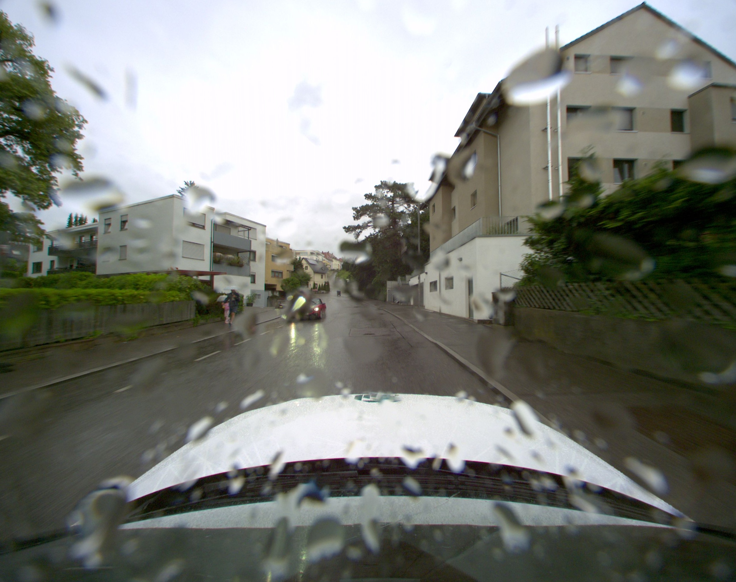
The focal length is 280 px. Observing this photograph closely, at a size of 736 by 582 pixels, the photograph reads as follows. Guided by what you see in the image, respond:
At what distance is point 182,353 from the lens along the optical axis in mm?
11157

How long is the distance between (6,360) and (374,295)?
4244cm

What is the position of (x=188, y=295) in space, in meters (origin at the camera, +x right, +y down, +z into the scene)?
(-7.80, 0.28, 11.67)

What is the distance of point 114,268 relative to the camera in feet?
83.2

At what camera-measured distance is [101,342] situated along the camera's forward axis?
770 centimetres

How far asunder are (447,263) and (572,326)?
10.8 m

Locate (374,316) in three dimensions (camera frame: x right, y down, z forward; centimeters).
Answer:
(12, 167, 1712)

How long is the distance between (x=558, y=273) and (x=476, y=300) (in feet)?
20.4

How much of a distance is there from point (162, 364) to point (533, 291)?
1250cm

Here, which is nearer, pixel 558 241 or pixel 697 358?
pixel 697 358

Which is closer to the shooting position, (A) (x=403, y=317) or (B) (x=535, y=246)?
(B) (x=535, y=246)

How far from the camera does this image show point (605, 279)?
17.2 feet

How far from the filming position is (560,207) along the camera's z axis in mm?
5822

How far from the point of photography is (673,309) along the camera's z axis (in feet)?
12.6

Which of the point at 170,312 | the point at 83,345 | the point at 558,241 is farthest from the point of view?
the point at 170,312

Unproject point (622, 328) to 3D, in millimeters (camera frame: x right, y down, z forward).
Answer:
(4112, 643, 4542)

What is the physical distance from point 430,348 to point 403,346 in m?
0.77

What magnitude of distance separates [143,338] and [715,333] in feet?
42.8

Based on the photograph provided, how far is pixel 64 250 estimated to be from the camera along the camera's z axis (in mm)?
33881

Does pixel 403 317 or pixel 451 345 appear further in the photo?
pixel 403 317

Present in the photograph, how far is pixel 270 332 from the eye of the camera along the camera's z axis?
10880mm

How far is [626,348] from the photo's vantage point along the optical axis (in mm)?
4513

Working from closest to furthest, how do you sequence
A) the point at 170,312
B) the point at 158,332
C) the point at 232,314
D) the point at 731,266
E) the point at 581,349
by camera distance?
the point at 731,266, the point at 581,349, the point at 158,332, the point at 170,312, the point at 232,314
